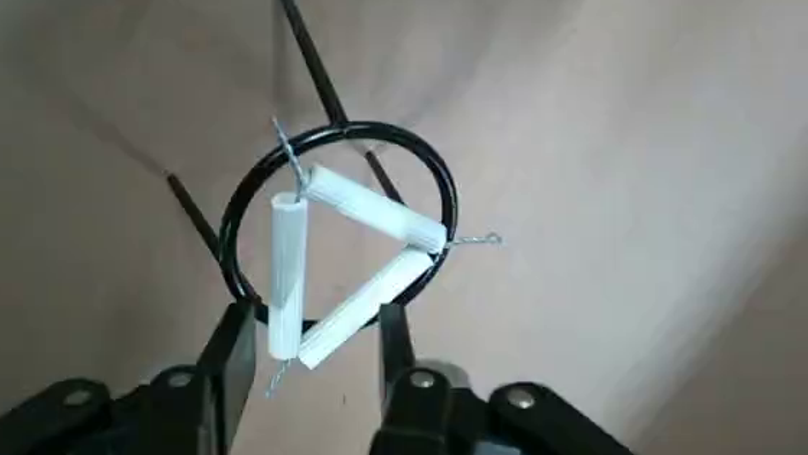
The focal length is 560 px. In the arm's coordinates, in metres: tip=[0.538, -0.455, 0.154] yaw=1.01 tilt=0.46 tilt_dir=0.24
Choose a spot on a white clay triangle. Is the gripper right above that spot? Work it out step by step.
White clay triangle: at (361, 210)
Where the gripper would land: (309, 310)
Error right in the image ~ 0.017 m
Error up in the image ~ 0.032 m
Image right, in the arm's axes = (cos(yaw), sin(yaw)) = (cos(1.01), sin(1.01)) = (0.532, 0.847)
Image up, in the arm's axes = (-sin(yaw), cos(yaw)) = (-0.847, 0.532)
Move = error right * image right + error up * image up = 0.017 * (0.532, 0.847) + 0.032 * (-0.847, 0.532) = (-0.018, 0.031) m
Target = tip + move = (0.538, -0.455) + (-0.018, 0.031) = (0.520, -0.424) m
Length of the move = sqrt((-0.018)**2 + 0.031**2) = 0.036 m
Lined up (within 0.02 m)? 0.036 >= 0.02, so no
